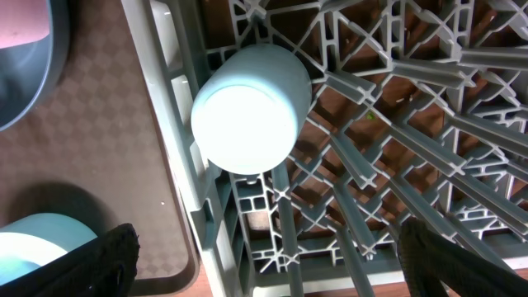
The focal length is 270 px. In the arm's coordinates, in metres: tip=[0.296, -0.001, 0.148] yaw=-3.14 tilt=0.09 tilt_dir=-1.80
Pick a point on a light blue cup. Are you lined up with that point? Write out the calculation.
Light blue cup: at (247, 107)
Spot straight below the gripper: (259, 176)
Offset right in the picture: about -0.007 m
Offset up in the picture: about 0.039 m
Picture right, in the arm's axes = (cos(yaw), sin(yaw)) = (cos(-3.14), sin(-3.14)) = (-1.000, -0.002)
Picture up, in the arm's axes = (-sin(yaw), cos(yaw)) = (0.002, -1.000)
Move = offset right * picture right + offset up * picture up = -0.007 * (-1.000, -0.002) + 0.039 * (0.002, -1.000) = (0.007, -0.039) m
Goal = tip + move = (0.296, -0.001) + (0.007, -0.039) = (0.303, -0.040) m
Length of the move = sqrt(0.007^2 + (-0.039)^2) = 0.040 m
Lined up (within 0.02 m)? 0.040 >= 0.02, so no
